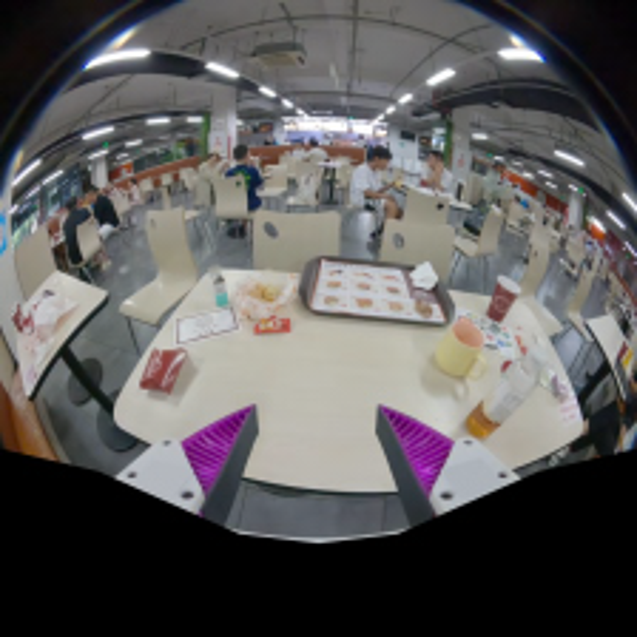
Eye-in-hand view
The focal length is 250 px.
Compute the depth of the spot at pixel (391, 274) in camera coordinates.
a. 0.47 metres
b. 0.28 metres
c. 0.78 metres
c.
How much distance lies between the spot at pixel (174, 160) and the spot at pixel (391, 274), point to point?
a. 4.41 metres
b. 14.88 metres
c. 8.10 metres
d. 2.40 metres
c.
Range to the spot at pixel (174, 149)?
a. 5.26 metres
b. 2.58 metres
a.
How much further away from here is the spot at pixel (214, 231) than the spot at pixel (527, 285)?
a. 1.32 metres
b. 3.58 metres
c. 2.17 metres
c.
